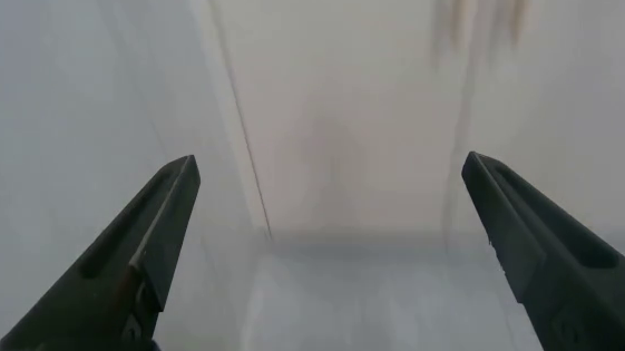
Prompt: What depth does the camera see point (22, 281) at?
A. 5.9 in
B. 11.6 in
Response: B.

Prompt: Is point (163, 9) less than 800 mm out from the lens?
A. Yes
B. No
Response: A.

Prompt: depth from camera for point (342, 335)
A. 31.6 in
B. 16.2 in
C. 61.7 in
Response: A.

